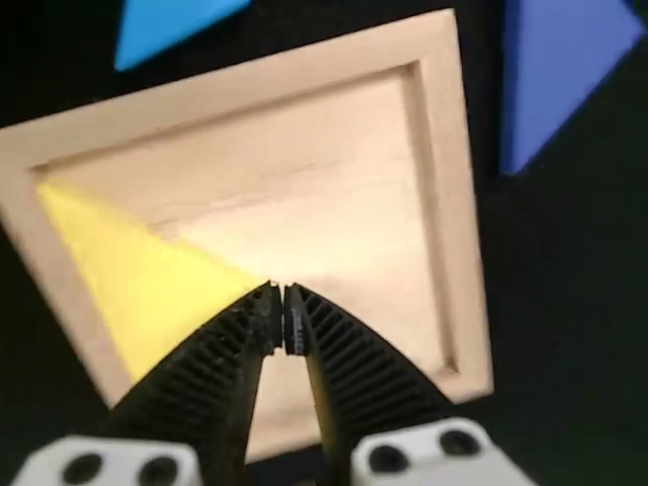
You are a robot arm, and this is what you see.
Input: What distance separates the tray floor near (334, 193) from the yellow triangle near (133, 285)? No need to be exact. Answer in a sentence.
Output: A string stretched from the tray floor near (334, 193) to the yellow triangle near (133, 285) would measure 7 cm.
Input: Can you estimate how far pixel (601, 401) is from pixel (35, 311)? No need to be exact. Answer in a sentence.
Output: In the real scene, pixel (35, 311) and pixel (601, 401) are separated by 22 cm, point to point.
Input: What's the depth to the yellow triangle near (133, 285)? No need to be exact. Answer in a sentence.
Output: The camera is separated from the yellow triangle near (133, 285) by 14 cm.
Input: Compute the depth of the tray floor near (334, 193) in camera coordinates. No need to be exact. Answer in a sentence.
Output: The photo places the tray floor near (334, 193) at a depth of 14 cm.
